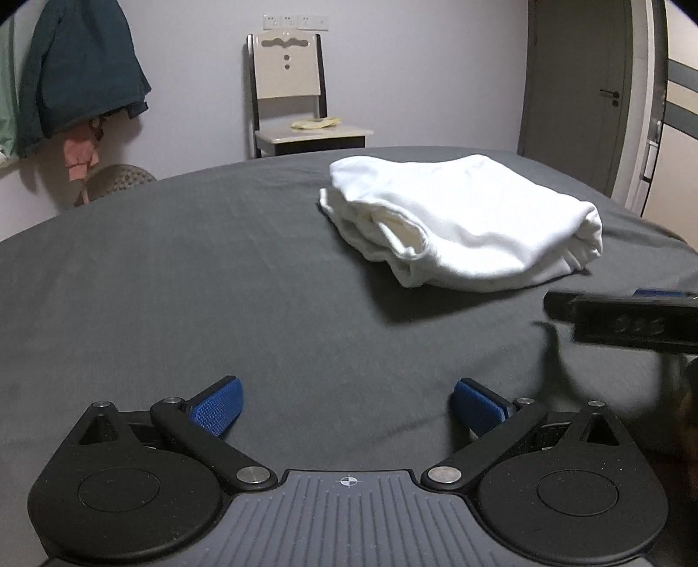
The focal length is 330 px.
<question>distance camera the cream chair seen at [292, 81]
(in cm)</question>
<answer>approximately 132.5 cm</answer>
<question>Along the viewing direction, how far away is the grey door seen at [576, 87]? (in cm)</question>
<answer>approximately 152.6 cm</answer>
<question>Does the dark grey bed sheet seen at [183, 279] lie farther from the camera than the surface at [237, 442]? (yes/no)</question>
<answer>yes</answer>
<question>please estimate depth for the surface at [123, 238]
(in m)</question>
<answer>approximately 0.292 m</answer>
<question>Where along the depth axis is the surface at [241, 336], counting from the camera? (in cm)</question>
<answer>approximately 18.8 cm</answer>
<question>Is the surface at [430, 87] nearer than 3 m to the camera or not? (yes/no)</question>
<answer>yes</answer>
